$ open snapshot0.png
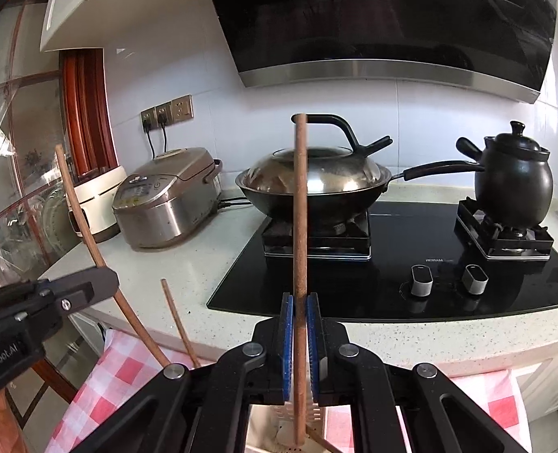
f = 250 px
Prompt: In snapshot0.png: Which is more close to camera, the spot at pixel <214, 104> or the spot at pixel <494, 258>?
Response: The spot at pixel <494, 258>.

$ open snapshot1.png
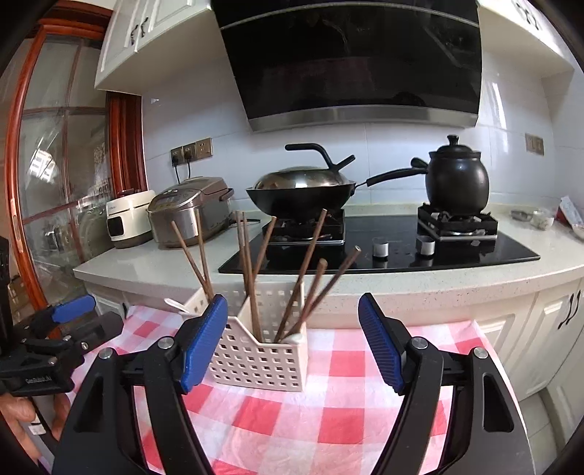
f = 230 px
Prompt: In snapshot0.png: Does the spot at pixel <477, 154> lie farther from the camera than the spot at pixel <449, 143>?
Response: no

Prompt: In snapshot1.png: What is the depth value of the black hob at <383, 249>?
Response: Estimated at 42.2 cm.

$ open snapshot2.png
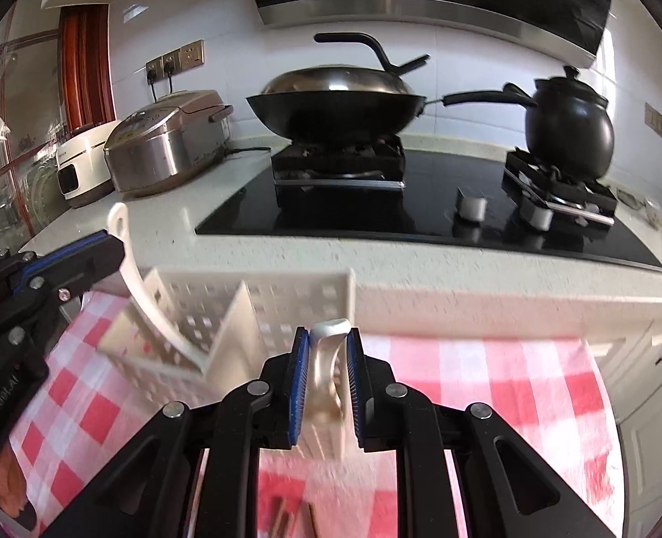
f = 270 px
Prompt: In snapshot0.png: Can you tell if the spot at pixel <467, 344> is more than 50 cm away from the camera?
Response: no

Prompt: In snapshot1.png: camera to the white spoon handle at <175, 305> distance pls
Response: Roughly 23.9 cm.

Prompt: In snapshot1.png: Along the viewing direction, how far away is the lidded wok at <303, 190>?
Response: That's 48.6 cm.

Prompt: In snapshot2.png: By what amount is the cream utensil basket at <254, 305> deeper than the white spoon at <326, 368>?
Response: It's 5.8 cm deeper.

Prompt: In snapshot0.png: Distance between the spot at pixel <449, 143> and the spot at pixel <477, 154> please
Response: The distance is about 21.0 cm.

